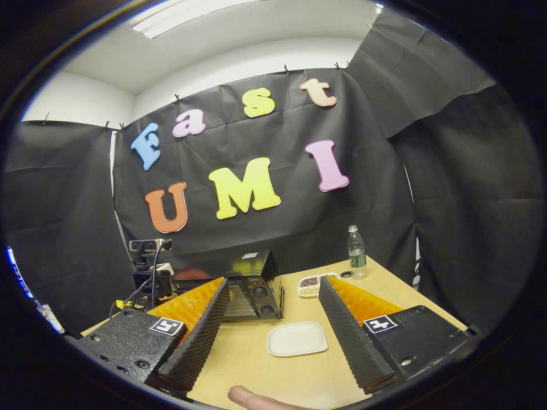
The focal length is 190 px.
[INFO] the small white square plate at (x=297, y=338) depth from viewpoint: 330 mm.
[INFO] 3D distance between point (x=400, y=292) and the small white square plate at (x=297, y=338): 331 mm.
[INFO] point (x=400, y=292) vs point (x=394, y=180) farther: Point (x=394, y=180).
